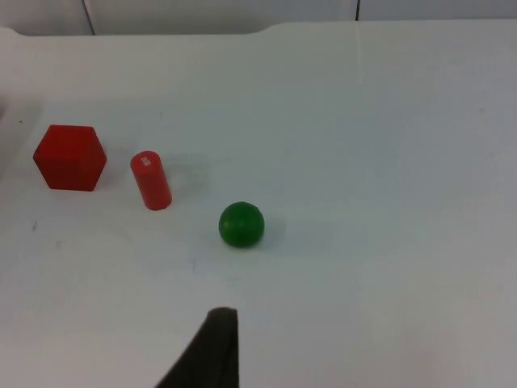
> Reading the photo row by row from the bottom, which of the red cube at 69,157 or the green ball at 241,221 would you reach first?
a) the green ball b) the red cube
a)
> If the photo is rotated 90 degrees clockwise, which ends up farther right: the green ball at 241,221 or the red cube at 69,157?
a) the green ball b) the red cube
b)
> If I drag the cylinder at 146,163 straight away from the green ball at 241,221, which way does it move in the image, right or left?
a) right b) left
b)
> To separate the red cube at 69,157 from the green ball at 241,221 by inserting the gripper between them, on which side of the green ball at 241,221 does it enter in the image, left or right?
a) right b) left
b)
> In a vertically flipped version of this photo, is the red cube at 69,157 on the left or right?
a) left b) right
a)
